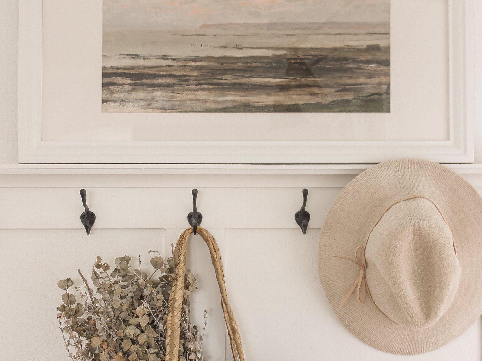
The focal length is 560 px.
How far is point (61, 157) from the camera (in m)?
1.092
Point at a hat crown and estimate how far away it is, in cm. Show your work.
Location: (412, 264)
Edge pixels: (409, 199), (415, 327)
Apparent span = sqrt((415 - 409)^2 + (327 - 199)^2) = 128 px
Actual span ≈ 21.4 cm
Depth = focal length * actual span / apparent span = 560 * 21.4 / 128 = 93.6 cm
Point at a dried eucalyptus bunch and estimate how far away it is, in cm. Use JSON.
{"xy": [131, 329], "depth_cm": 96.7}
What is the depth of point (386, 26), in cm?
110.3
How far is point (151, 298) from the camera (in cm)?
102.2
